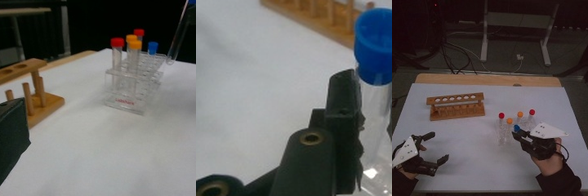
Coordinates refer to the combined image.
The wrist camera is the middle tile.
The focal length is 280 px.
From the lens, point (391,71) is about 7.1 centimetres away.
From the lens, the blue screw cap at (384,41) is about 6.7 centimetres away.
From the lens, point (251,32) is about 41.5 centimetres away.
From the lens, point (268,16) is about 43.8 centimetres away.
